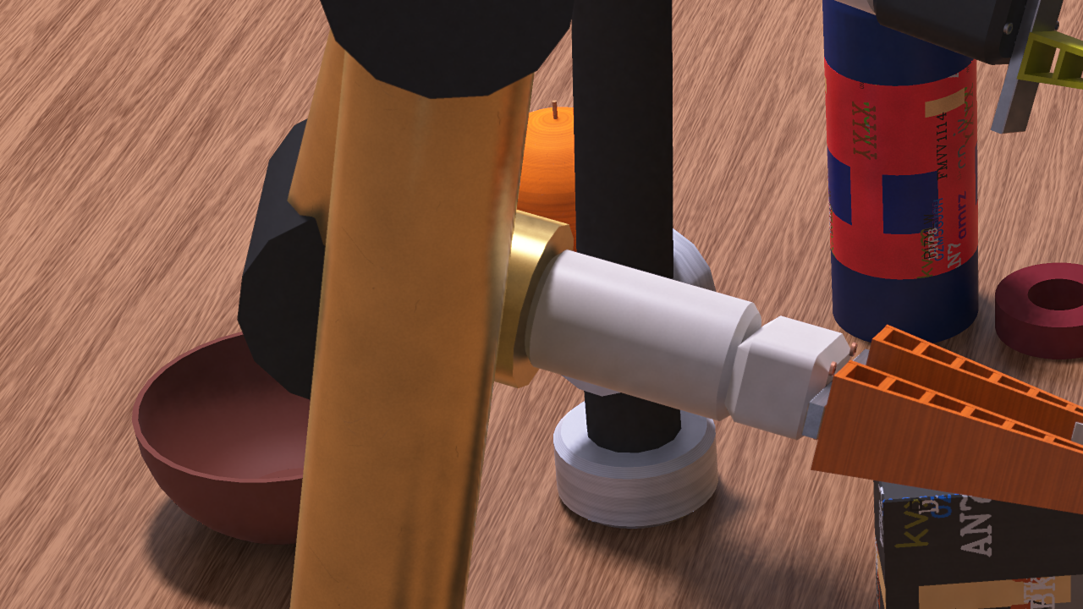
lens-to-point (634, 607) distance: 1.6m
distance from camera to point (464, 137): 1.1m
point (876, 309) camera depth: 1.8m
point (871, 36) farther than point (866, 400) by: 0.5m
